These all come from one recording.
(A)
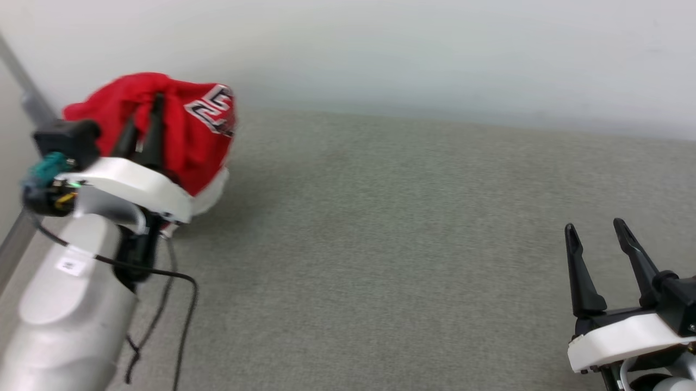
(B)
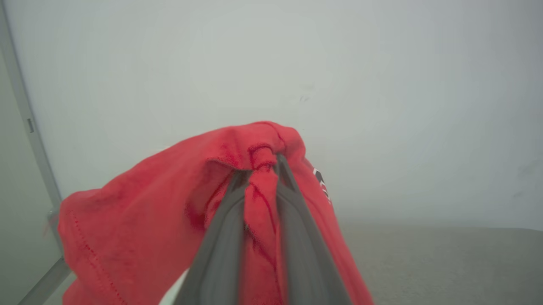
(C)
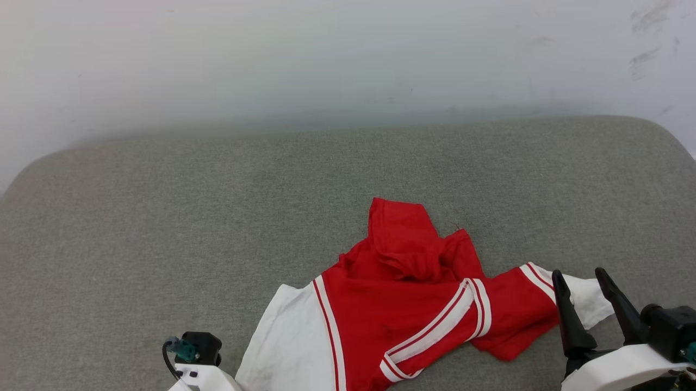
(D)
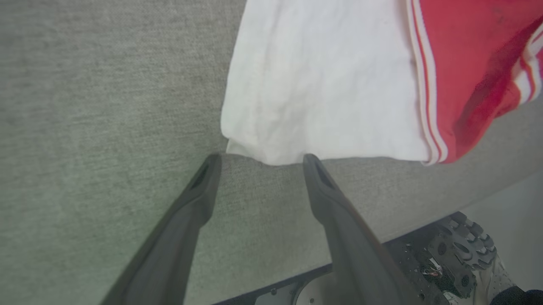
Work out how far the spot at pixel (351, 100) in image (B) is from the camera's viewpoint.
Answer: 0.510m
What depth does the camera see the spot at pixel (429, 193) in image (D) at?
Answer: 0.141m
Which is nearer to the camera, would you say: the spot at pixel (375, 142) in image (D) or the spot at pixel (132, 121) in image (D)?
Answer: The spot at pixel (132, 121) in image (D)
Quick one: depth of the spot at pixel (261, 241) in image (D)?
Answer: 0.113m
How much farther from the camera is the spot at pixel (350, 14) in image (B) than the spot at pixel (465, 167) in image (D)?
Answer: 0.305m
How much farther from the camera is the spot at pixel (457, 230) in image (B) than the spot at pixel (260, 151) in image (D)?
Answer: 0.506m
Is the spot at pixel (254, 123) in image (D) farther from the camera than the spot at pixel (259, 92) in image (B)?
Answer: No
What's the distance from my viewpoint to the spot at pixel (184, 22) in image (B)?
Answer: 0.472m
